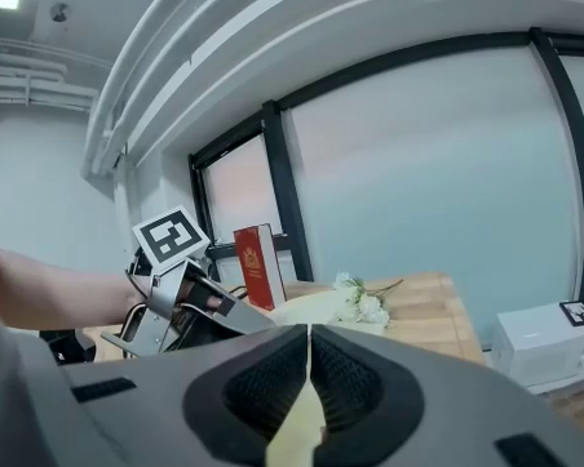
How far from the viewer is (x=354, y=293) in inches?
16.15

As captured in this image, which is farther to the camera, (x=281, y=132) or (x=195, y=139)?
(x=195, y=139)

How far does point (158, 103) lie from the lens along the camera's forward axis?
1.095m

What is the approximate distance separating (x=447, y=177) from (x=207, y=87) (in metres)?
1.513

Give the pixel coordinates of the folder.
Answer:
(293, 307)

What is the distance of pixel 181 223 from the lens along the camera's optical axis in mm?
204

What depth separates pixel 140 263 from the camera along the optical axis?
8.55 inches

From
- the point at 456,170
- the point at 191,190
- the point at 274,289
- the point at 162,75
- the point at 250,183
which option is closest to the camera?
the point at 274,289

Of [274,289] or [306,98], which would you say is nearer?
[274,289]

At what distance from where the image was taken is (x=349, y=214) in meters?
1.045

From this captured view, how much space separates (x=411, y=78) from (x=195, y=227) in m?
1.202

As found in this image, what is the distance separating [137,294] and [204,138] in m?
1.546

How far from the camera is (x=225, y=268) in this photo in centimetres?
166.3

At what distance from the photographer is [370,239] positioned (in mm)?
1004

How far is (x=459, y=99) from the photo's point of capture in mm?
645

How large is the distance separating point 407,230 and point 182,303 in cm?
100.0

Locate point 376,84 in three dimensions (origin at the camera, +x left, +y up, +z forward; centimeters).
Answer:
(-44.5, 81.0, 84.0)

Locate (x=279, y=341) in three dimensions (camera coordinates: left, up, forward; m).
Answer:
(0.006, -0.052, 0.087)
